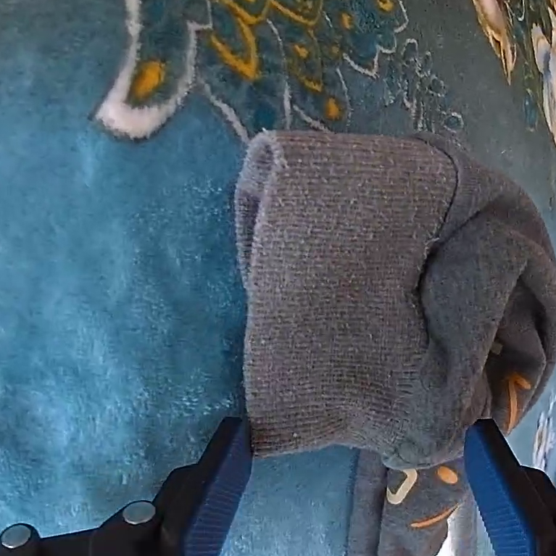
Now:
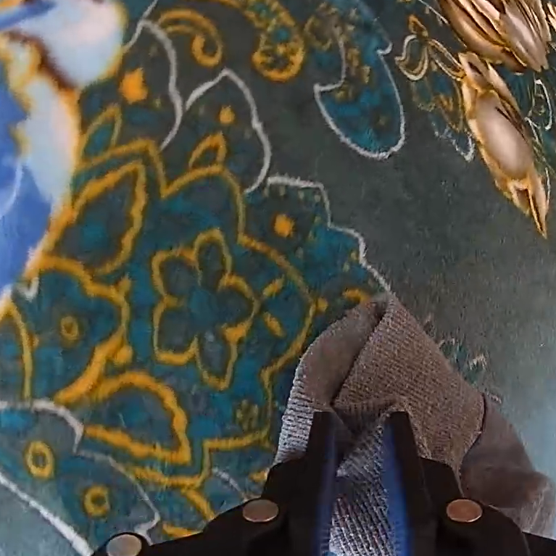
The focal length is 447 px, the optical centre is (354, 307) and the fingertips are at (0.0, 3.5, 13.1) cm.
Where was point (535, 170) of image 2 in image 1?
[507, 36]
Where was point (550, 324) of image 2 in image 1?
[509, 144]
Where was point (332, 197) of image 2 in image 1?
out of view
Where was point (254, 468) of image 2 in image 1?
[297, 41]
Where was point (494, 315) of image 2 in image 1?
[470, 95]
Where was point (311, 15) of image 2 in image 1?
out of view
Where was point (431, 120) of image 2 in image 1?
out of view
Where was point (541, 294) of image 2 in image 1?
[504, 116]
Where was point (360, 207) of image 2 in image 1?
out of view
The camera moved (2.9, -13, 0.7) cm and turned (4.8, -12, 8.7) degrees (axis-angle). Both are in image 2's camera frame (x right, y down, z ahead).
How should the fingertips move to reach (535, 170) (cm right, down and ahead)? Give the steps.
In image 1: (507, 36)
Lens distortion: too large to triangulate
Depth by eye ≈ 30.0 cm
Right of the camera ≈ 13.3 cm
Down from the camera ≈ -10.1 cm
From the fingertips = (right, down, depth) - fingertips = (13.3, -10.1, 30.0) - (0.0, 3.5, 13.1) = (13.3, -13.6, 16.9) cm
Between the fingers? no
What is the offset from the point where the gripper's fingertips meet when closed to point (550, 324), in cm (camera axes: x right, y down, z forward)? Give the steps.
In image 1: (509, 144)
Lens distortion: too large to triangulate
Depth by eye ≈ 28.2 cm
Right of the camera ≈ 13.3 cm
Down from the camera ≈ 1.1 cm
From the fingertips = (right, down, depth) - fingertips = (13.3, 1.1, 28.2) - (0.0, 3.5, 13.1) = (13.3, -2.4, 15.1) cm
Between the fingers? no
